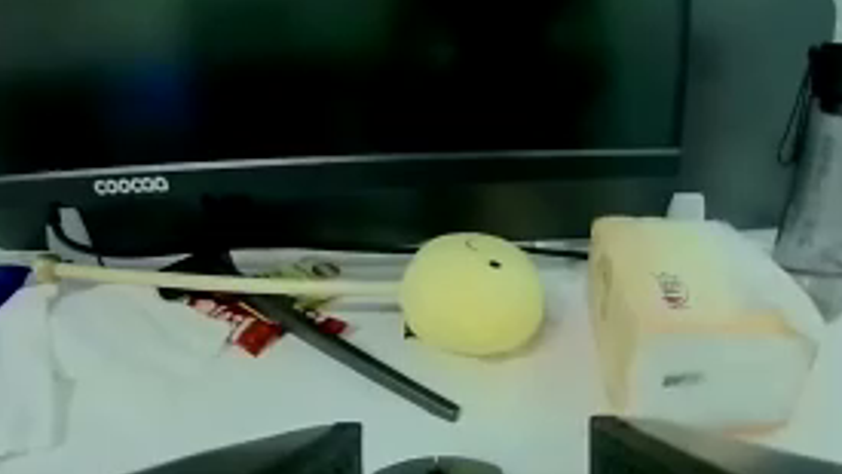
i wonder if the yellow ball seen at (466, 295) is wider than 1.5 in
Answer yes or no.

yes

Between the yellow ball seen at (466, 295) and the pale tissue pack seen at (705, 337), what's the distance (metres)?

0.12 m

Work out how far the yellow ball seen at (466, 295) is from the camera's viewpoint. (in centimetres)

25 cm

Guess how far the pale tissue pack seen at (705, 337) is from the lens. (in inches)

7 in

